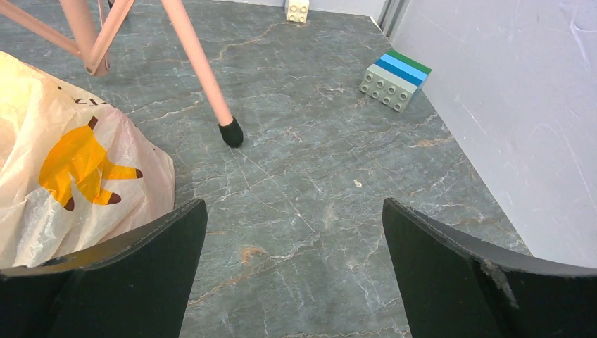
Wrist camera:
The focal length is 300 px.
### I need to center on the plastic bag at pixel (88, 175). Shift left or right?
For the plastic bag at pixel (88, 175), it's left.

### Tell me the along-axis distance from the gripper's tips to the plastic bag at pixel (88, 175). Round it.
1 inch.

